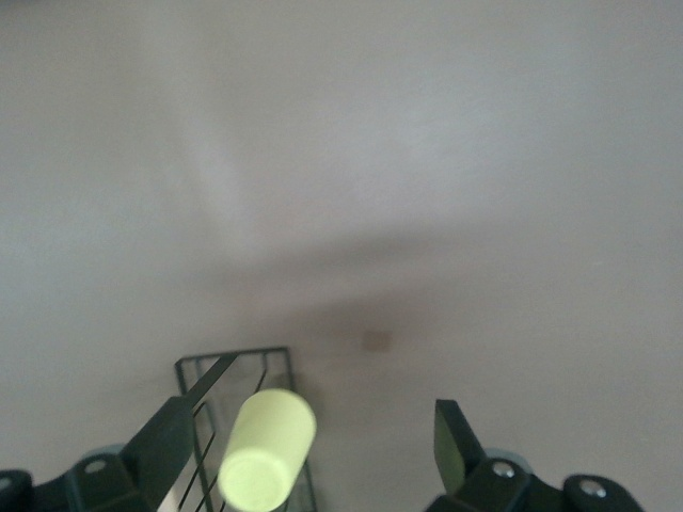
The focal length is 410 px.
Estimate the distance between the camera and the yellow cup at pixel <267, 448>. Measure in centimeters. About 27.9 cm.
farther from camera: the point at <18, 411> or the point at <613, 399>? The point at <18, 411>.
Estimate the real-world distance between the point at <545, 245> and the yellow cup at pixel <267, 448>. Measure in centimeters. About 32.2 cm.
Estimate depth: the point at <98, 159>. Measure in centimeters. About 44.3 cm.
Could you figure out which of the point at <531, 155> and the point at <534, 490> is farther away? The point at <531, 155>.
